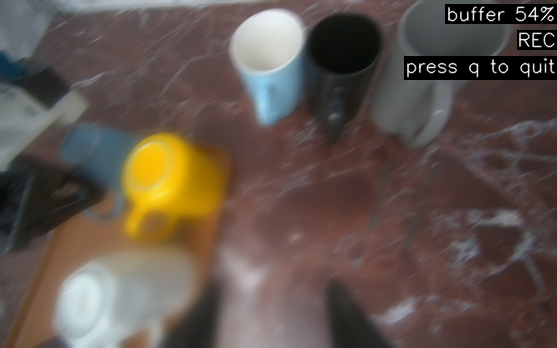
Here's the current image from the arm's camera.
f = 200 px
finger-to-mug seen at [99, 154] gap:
23.5 centimeters
